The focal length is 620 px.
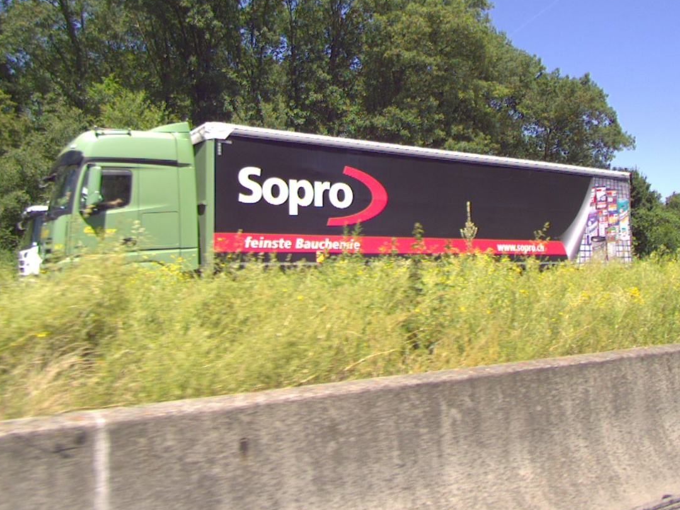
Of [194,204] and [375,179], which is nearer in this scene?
[194,204]

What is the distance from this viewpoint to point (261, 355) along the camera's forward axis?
277cm

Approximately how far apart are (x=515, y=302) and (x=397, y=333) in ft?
4.25

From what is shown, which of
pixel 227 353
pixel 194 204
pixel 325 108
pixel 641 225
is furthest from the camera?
pixel 325 108

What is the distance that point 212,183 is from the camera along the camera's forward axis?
12124 mm

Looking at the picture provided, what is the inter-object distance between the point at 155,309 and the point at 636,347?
9.73 ft

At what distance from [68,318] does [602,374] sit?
2.93 metres

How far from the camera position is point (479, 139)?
4618 cm

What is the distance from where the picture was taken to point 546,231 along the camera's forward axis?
17.4 meters

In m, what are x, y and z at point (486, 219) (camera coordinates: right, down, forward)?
(3.75, -0.89, 15.97)

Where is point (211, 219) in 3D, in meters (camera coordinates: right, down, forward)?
(-2.52, -0.66, 12.07)

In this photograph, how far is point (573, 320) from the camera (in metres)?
3.96

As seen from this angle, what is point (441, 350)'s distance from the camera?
3.73 meters

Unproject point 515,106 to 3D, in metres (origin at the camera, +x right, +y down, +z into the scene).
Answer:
(19.34, -15.87, 68.79)

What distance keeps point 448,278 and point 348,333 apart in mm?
1252

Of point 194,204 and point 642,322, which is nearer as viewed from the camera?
point 642,322

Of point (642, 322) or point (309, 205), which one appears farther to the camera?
point (309, 205)

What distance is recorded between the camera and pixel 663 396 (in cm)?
395

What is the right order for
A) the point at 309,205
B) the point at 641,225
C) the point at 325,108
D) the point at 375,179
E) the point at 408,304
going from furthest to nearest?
the point at 325,108 → the point at 641,225 → the point at 375,179 → the point at 309,205 → the point at 408,304

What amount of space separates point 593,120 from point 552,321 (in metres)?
62.5

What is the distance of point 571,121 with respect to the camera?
66.3 m

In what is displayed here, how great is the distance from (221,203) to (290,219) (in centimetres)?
156

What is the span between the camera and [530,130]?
2496 inches
